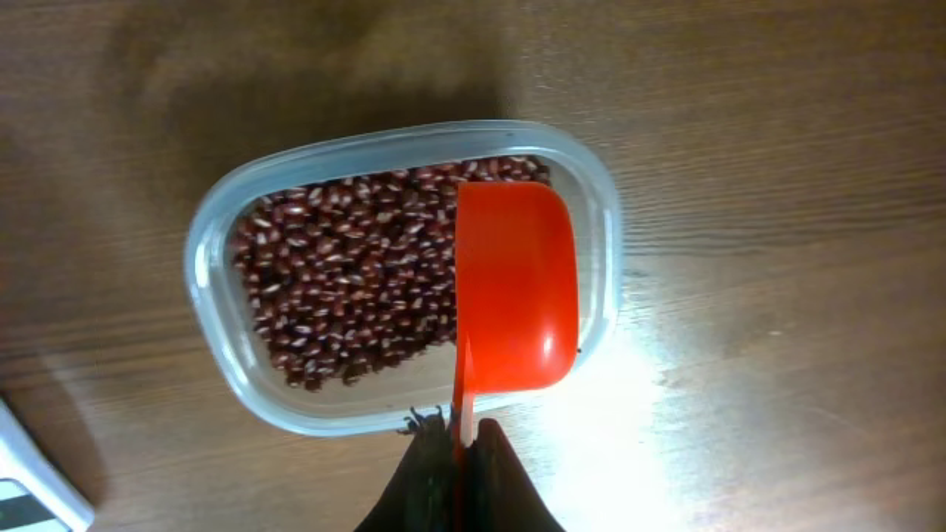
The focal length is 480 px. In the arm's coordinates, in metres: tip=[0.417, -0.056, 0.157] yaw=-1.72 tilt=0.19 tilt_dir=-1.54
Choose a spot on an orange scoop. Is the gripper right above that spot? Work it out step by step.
Orange scoop: at (518, 271)
Where the gripper would land: (417, 238)
Gap right in the picture ≈ 0.017 m
Gap up in the picture ≈ 0.023 m (measured parallel to the ground, though from here the point appears below the landing spot)
Picture right, in the arm's axes = (cos(yaw), sin(yaw)) = (cos(-1.72), sin(-1.72)) = (-0.149, -0.989)
Picture up, in the arm's axes = (-sin(yaw), cos(yaw)) = (0.989, -0.149)
Move = gap right × picture right + gap up × picture up = 0.017 × (-0.149, -0.989) + 0.023 × (0.989, -0.149) = (0.020, -0.020) m
New position = tip + move = (0.417, -0.056) + (0.020, -0.020) = (0.437, -0.076) m
Distance to move = √(0.020² + (-0.020)²) = 0.028 m
Lined up (within 0.02 m)? 0.028 ≥ 0.02, so no
